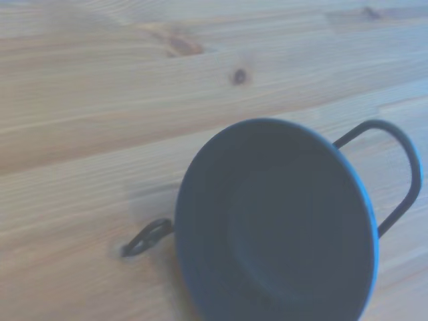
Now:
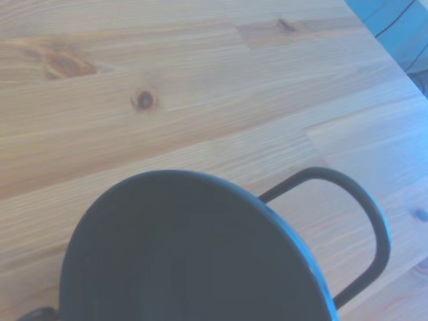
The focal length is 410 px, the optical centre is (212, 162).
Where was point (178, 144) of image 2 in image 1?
[265, 113]
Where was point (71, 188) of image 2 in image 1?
[183, 140]
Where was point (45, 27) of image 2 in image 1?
[166, 15]
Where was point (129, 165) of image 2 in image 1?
[225, 126]
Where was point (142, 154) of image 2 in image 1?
[236, 119]
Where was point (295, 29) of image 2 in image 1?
[379, 16]
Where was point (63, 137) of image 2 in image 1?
[178, 102]
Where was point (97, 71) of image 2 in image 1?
[205, 51]
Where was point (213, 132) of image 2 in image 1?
[295, 105]
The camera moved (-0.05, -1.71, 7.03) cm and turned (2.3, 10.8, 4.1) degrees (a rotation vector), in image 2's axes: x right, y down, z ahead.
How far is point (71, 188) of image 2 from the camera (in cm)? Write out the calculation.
Match in image 1: (183, 140)
Lens distortion: small
Corrected for the turn = (183, 140) rotated by (-2.3, -10.8, -4.1) degrees = (102, 161)
Parallax in x = 102 − 71 = 31 px
Pixels from centre = 102 − 212 = -110 px
Depth = (focal length × move right − pixels from centre × move ahead) / parallax = (410 × (-0.05) − (-110) × 7.03) / 31 = (-20.5 − (-773.3)) / 31 = 752.8 / 31 = 24.3 cm
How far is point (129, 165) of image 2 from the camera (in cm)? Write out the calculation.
Match in image 1: (225, 126)
Lens distortion: small
Corrected for the turn = (225, 126) rotated by (-2.3, -10.8, -4.1) degrees = (145, 144)
Parallax in y = 144 − 165 = -21 px
Pixels from centre = 144 − 162 = -18 px
Depth = (focal length × move down − pixels from centre × move ahead) / parallax = (410 × (-1.71) − (-18) × 7.03) / (-21) = (-701.1 − (-126.54)) / (-21) = -574.56 / (-21) = 27.4 cm
